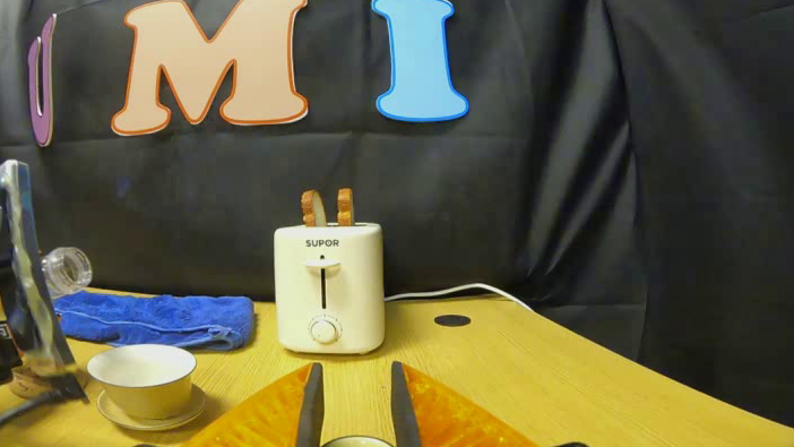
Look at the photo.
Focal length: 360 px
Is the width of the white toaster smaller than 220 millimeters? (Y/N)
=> Y
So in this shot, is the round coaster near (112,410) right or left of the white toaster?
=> Left
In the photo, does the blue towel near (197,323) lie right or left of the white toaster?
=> Left
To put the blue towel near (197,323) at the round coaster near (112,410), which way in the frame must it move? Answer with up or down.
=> Down
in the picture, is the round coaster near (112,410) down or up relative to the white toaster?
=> Down
